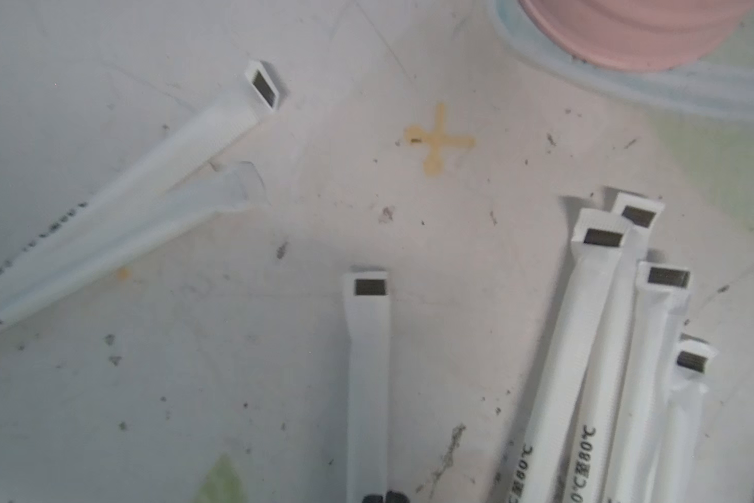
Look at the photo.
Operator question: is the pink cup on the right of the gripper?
Yes.

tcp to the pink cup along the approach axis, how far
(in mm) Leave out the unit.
62

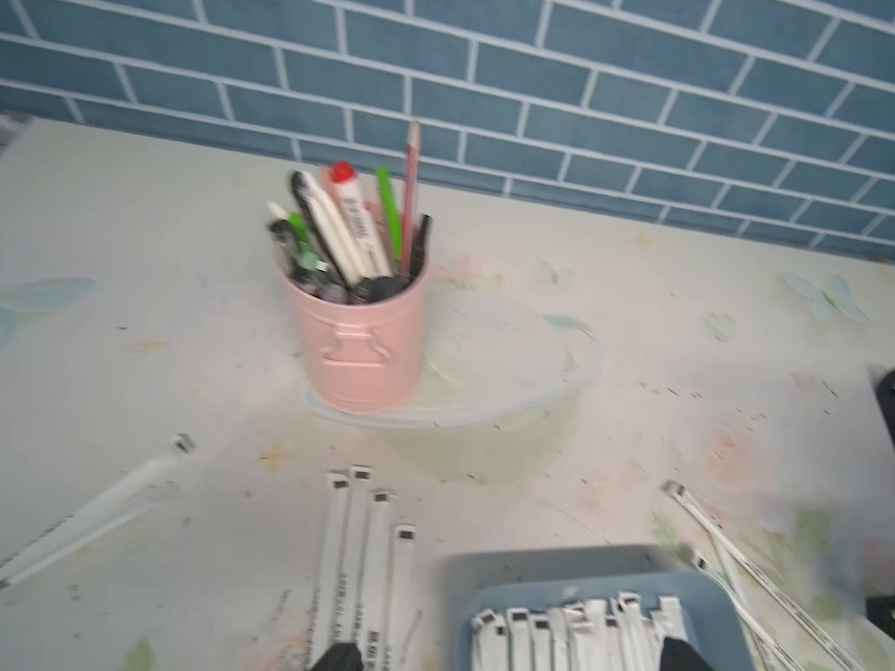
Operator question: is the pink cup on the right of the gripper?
No.

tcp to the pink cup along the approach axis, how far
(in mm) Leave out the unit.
209

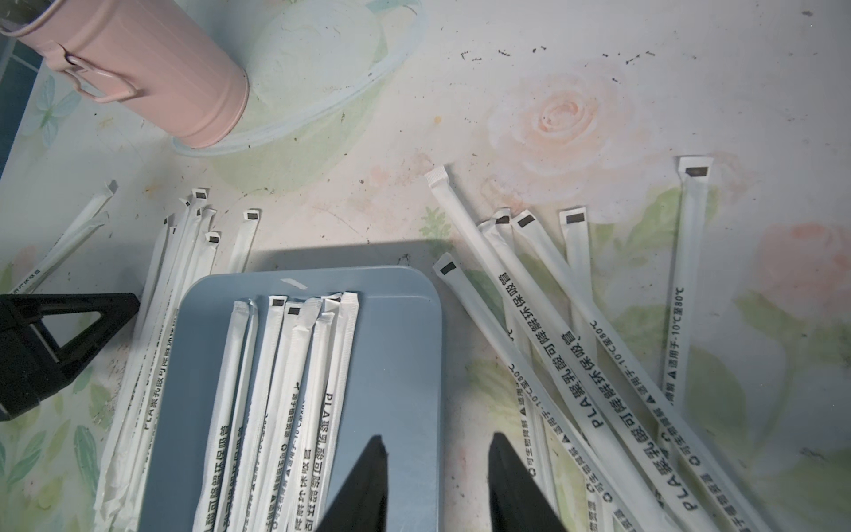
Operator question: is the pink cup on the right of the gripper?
No.

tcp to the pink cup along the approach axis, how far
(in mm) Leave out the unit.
197

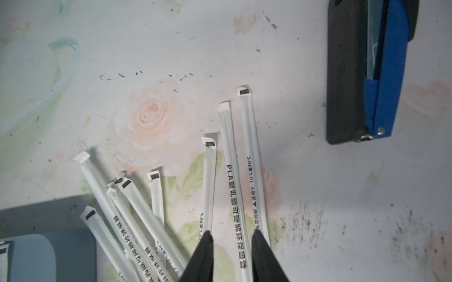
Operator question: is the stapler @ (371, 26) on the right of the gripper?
Yes.

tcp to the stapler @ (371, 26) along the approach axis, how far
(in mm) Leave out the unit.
108

